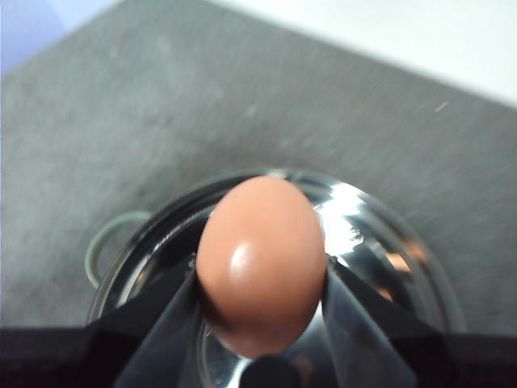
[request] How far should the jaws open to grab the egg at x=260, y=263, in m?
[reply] 0.039 meters
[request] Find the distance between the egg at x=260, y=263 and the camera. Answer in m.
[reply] 0.101 meters
